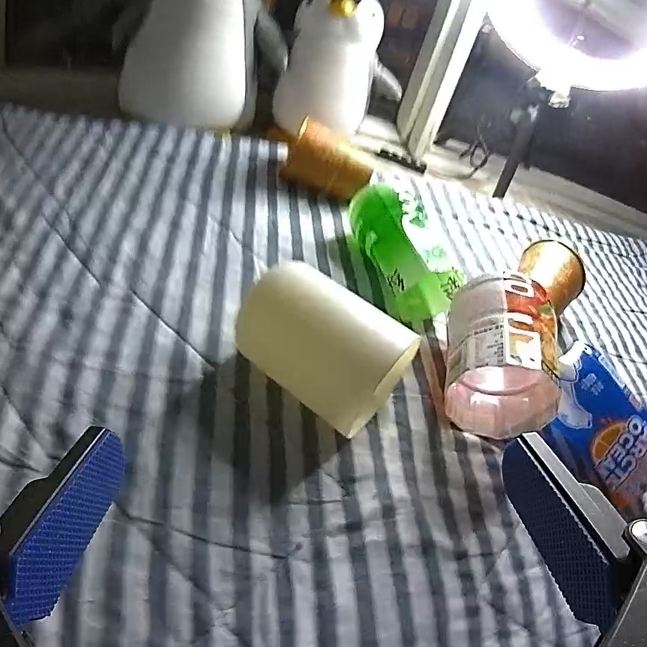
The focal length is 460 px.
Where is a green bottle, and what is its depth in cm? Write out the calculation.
Location: (393, 229)
Opposite edges: (374, 263), (440, 233)
Span in pixels = √((440 − 374)² + (263 − 233)²) = 72 px
Real span ≈ 6.2 cm
Distance from the camera = focal length × real span ÷ span in pixels = 460 × 6.2 ÷ 72 = 39.6 cm
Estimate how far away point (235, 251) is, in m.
0.388
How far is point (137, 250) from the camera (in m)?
0.361
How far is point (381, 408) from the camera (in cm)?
31.0
